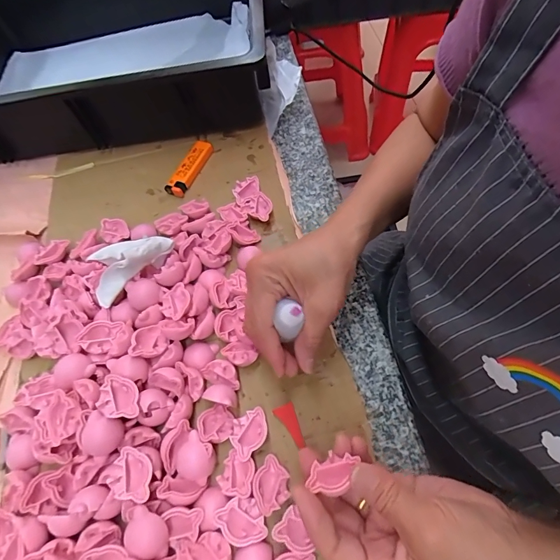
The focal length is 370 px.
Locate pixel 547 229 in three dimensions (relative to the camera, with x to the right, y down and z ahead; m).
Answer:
(0.128, -0.025, 0.169)

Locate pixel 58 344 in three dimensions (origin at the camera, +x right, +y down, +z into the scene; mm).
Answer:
(-187, 54, 326)

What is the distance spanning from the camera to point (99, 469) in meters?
0.290

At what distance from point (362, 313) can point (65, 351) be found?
263mm

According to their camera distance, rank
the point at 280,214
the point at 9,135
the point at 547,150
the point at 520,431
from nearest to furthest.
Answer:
the point at 547,150 → the point at 520,431 → the point at 280,214 → the point at 9,135

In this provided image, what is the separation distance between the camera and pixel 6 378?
361 millimetres

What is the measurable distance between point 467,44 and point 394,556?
33.5cm

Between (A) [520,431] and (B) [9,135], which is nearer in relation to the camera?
(A) [520,431]

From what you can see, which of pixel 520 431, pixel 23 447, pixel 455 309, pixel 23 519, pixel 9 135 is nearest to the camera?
pixel 520 431

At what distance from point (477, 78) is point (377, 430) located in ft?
0.845

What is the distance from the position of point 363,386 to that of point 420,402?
7.1 centimetres

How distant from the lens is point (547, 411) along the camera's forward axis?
191mm

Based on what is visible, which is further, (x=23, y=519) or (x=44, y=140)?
(x=44, y=140)

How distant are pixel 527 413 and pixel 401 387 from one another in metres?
0.117

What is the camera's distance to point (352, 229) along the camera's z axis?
0.290 metres

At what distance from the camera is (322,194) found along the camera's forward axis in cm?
42.3

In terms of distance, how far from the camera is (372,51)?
153.0 cm

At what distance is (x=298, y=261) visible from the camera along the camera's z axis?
26.8 cm

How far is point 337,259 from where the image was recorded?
0.889ft

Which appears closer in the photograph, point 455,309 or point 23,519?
point 455,309

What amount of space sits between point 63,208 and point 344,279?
36.1cm

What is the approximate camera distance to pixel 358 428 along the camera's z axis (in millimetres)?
301

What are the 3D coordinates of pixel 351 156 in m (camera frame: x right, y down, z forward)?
(0.300, -0.519, 1.507)
